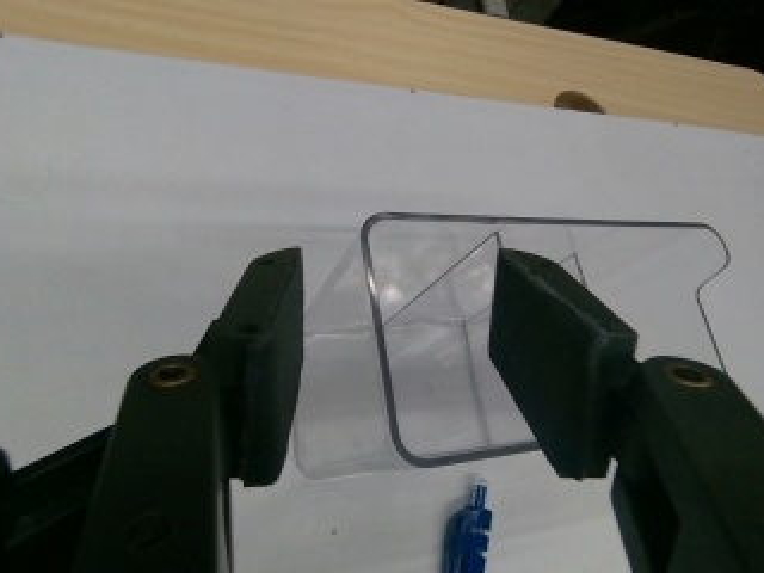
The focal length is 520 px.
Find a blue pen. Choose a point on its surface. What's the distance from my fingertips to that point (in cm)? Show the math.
Where the fingertips would meet: pixel (409, 296), depth ≈ 11.2 cm
Blue pen: pixel (466, 543), depth ≈ 20.1 cm
Forward = object depth − fingertip depth = 20.1 − 11.2 = 8.9 cm
Right of the fingertips ≈ 3.0 cm
Down from the fingertips ≈ 9.8 cm
Straight-line distance = √(forward² + right² + down²) = √(8.9² + 3.0² + 9.8²) = 13.6 cm
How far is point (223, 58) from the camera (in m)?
0.278
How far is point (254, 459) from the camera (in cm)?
7.8
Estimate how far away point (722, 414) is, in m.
0.066
